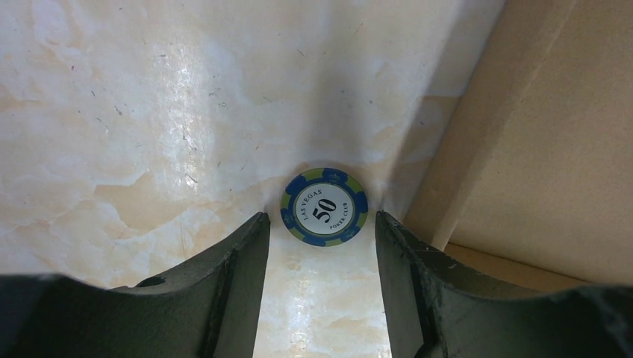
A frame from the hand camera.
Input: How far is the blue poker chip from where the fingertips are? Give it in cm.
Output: around 1.2 cm
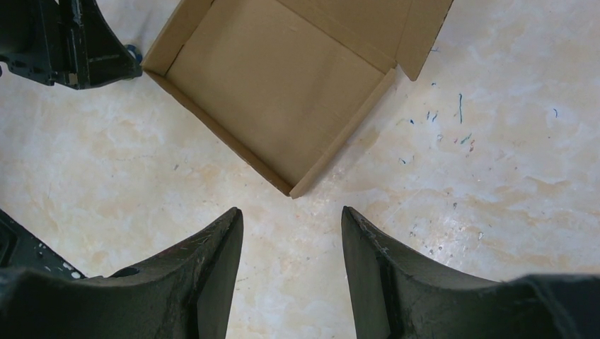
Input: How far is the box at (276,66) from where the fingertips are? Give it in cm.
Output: around 18.6 cm
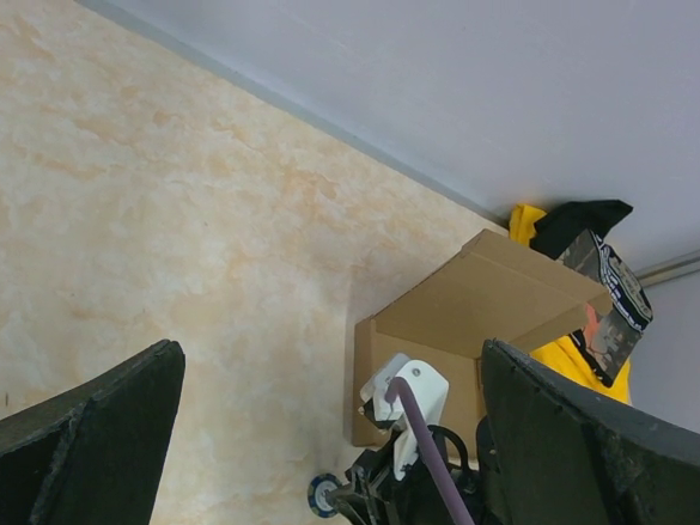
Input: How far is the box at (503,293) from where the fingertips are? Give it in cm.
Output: around 42.0 cm
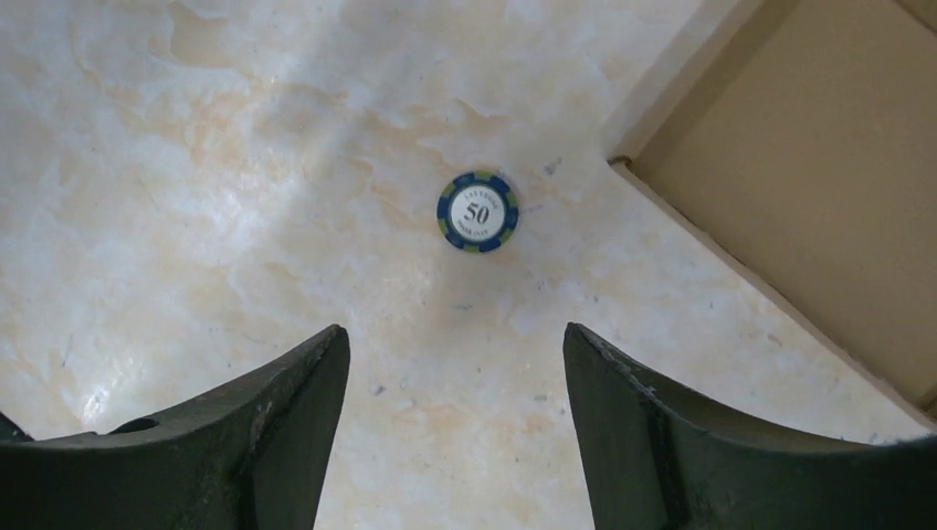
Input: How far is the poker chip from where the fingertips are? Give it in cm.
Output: around 9.8 cm
